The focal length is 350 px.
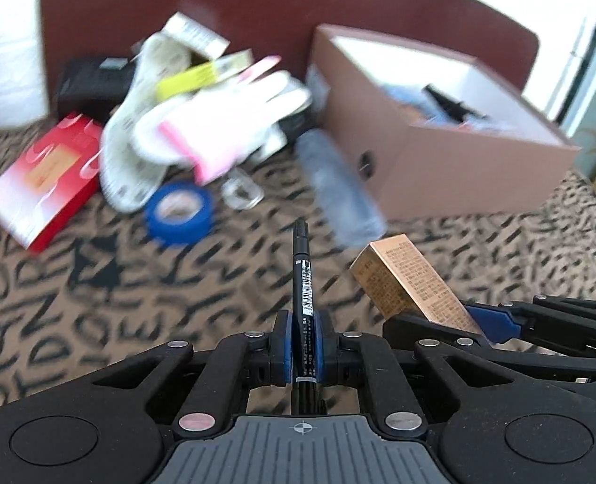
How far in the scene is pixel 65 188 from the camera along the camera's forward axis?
0.843 feet

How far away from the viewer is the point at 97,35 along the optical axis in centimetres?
34.1

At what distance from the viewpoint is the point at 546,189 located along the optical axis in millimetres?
385

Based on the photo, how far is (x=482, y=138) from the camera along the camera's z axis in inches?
11.02

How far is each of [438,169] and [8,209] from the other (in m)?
0.396

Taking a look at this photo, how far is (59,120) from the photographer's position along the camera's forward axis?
11.97 inches

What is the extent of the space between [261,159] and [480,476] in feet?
1.117

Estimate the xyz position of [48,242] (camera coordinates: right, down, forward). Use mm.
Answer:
(-211, 1, 243)

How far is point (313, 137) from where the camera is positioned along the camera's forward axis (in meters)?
0.377

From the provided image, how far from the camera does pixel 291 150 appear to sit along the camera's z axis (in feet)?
1.307

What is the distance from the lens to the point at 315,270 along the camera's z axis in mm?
281

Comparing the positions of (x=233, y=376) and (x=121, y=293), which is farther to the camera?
(x=121, y=293)

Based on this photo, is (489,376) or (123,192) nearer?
(489,376)

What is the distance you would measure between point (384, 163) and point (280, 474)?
0.289 meters

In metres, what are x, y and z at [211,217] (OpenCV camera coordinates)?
(-0.075, -0.022, 0.300)

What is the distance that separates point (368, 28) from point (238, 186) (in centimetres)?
32.0

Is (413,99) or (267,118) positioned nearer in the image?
(267,118)

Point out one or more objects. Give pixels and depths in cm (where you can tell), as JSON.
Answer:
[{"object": "clear plastic case", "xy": [338, 189]}, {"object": "flat red box", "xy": [46, 175], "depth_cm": 26.0}, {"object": "barcode label", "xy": [305, 293]}, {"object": "white-and-pink glove", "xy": [220, 128], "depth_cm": 29.7}]
